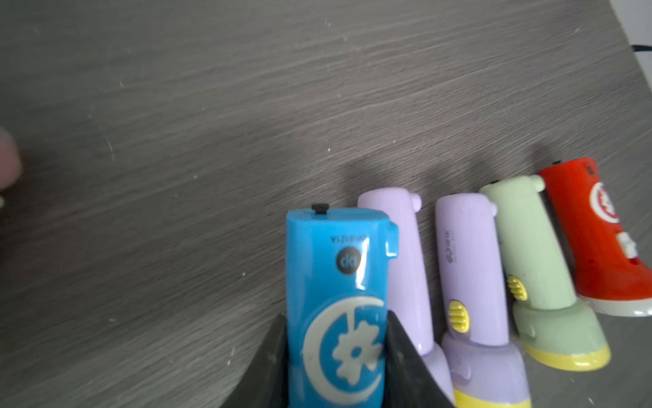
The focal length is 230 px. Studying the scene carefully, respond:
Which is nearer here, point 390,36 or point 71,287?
point 71,287

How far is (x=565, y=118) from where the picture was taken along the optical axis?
0.779 feet

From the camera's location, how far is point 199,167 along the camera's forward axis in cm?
13.9

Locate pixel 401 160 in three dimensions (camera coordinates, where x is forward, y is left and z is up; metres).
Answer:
(0.177, -0.054, 0.026)

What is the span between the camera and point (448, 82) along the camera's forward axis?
0.661ft

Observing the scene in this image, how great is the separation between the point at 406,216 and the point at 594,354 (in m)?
0.147

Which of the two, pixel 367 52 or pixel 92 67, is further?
pixel 367 52

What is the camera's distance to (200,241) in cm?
13.3

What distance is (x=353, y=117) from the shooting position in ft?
0.563

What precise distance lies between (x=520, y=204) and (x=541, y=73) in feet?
0.557

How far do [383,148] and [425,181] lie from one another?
0.041 m

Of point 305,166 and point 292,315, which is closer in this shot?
point 292,315

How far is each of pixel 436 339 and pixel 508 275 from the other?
72 mm

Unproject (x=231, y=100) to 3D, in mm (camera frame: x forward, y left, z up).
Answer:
(150, 67, 59)

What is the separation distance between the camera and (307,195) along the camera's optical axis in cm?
15.4

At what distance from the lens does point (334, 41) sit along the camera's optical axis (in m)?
0.177

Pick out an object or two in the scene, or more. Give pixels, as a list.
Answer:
- blue flashlight (338, 282)

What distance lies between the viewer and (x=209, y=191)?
13.8 centimetres
